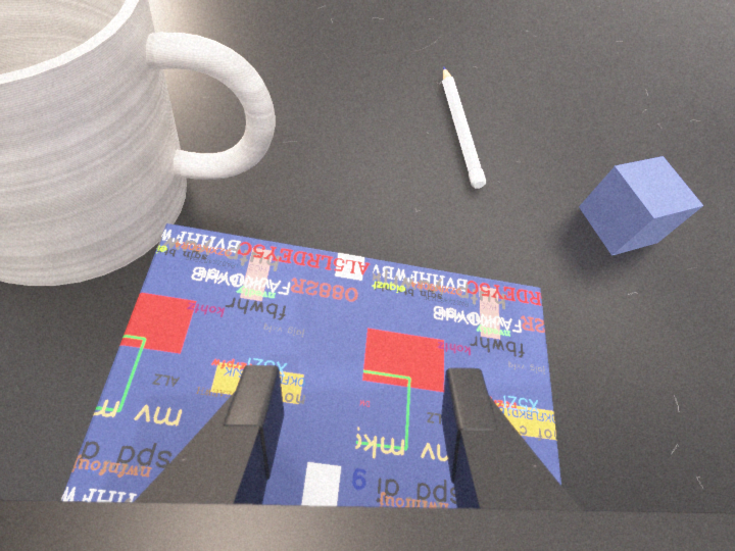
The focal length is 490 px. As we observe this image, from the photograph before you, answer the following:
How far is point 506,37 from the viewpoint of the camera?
1.005ft

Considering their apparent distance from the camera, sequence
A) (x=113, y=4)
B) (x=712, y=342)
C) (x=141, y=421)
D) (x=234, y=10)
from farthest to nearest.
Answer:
1. (x=234, y=10)
2. (x=712, y=342)
3. (x=113, y=4)
4. (x=141, y=421)

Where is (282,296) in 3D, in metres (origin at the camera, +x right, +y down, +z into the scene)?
(-0.025, 0.006, 0.143)

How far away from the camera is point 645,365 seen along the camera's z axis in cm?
20.3

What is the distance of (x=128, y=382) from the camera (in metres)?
0.124

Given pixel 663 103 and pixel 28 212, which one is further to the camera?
pixel 663 103

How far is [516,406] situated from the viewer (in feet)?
0.455

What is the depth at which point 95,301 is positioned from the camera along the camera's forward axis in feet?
0.576

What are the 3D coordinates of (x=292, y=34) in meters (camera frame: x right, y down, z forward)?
(-0.042, -0.135, 0.271)

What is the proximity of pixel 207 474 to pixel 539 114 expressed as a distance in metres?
0.258

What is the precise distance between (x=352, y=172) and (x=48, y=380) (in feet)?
0.476

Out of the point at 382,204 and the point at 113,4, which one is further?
the point at 382,204

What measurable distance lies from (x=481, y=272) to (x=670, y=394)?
0.090 m

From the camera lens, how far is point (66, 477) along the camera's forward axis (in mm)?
147

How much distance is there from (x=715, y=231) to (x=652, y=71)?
0.418ft

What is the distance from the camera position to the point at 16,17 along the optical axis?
6.99 inches

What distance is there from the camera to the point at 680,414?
194 mm

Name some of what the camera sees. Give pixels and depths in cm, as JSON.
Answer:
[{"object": "pencil", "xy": [463, 132], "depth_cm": 24.5}, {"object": "block", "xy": [639, 204], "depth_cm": 21.0}, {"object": "mug", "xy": [102, 135], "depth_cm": 13.7}, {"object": "box", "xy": [331, 359], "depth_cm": 13.6}]
